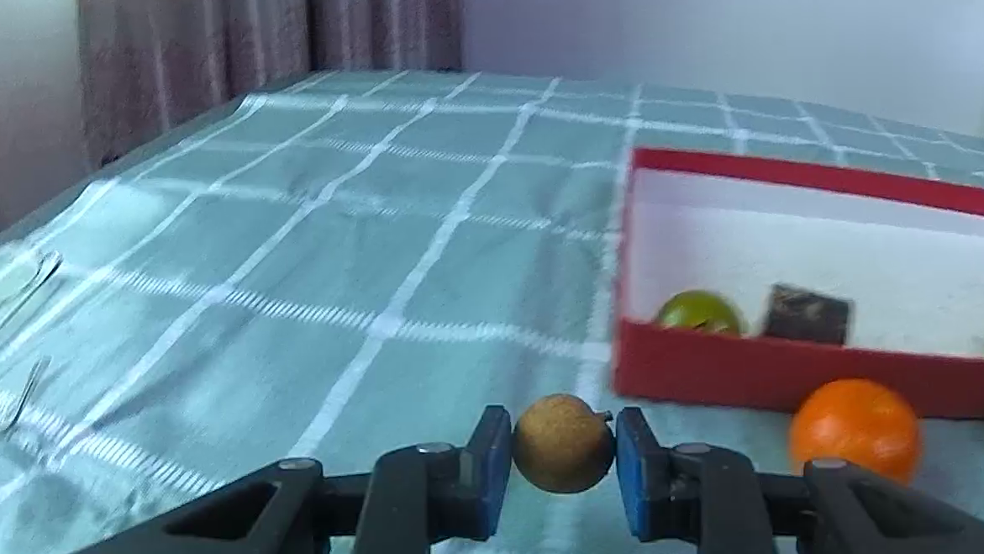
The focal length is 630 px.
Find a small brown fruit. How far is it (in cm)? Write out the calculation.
Pixel: (563, 440)
Edge pixels: (563, 393), (563, 493)
Apparent span = 493 - 393 = 100 px
True span ≈ 2.4 cm
Distance from the camera = focal length × true span / apparent span = 630 × 2.4 / 100 = 15.1 cm
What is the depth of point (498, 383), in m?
0.226
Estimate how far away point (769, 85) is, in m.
1.109
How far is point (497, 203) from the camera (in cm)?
36.3
